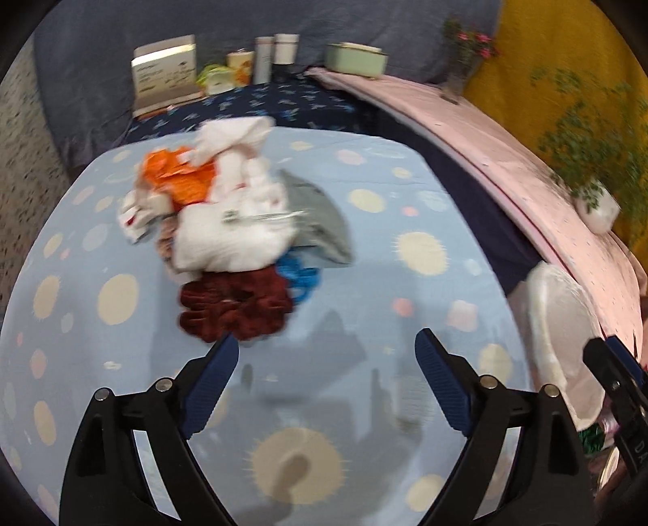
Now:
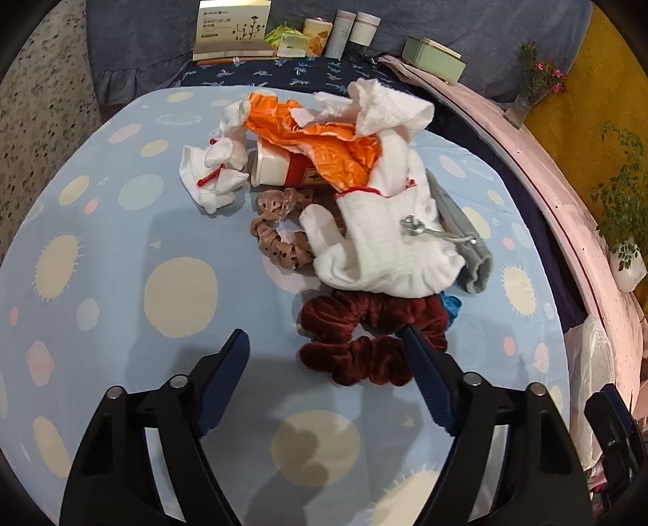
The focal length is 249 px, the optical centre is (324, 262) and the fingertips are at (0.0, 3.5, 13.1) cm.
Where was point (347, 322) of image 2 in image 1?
[204, 295]
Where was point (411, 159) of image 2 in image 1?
[248, 167]
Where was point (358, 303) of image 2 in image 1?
[216, 282]
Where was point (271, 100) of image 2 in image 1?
[162, 153]
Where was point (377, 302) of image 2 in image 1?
[225, 279]
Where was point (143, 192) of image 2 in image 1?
[96, 237]
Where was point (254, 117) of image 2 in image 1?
[148, 170]
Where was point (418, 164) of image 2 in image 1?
[256, 169]
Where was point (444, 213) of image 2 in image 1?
[298, 200]
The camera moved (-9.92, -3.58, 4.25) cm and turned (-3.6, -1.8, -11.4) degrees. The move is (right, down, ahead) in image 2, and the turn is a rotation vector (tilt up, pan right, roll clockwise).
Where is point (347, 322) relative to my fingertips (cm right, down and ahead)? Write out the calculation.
Match in image 1: (204, 295)
Lens distortion: too large to triangulate
Estimated depth ~ 13.1 cm
Right of the camera = (x - centre x) * depth / focal length = (347 - 324) * 13.1 / 249 = 1.2 cm
Down from the camera = (y - centre y) * depth / focal length = (322 - 262) * 13.1 / 249 = 3.2 cm
Offset = (right, down, depth) - fingertips = (1.2, 3.2, 13.1) - (0.0, 3.5, 13.1) = (1.2, -0.3, 0.0) cm
Between the fingers? yes
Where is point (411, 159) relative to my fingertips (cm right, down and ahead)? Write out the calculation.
Match in image 1: (248, 167)
Lens distortion: too large to triangulate
Estimated depth ~ 15.2 cm
Right of the camera ~ 5.9 cm
Down from the camera ~ -7.1 cm
Offset = (right, down, depth) - fingertips = (5.9, -7.1, 15.2) - (0.0, 3.5, 13.1) = (5.9, -10.6, 2.1) cm
Between the fingers? no
